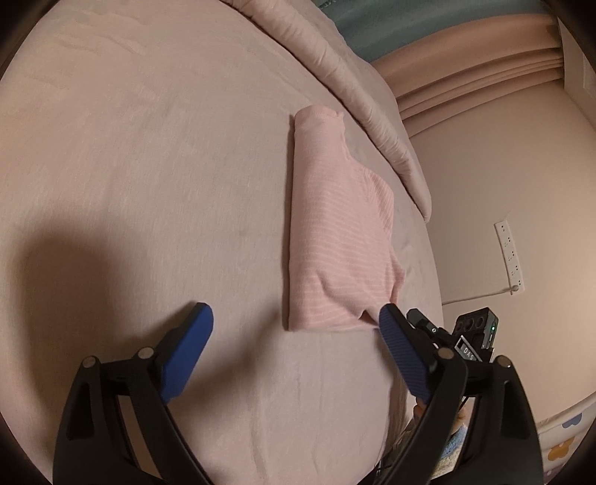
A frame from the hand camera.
Of point column 107, row 236 and point column 396, row 246, the one with the larger depth is point column 396, row 246.
Of point column 469, row 293 and point column 187, row 181, the one with the larger depth is point column 469, row 293.
The estimated distance from point column 396, row 246 to point column 469, row 293 is 97.2cm.
From where the picture was taken, point column 242, row 365 is about 11.6cm away.
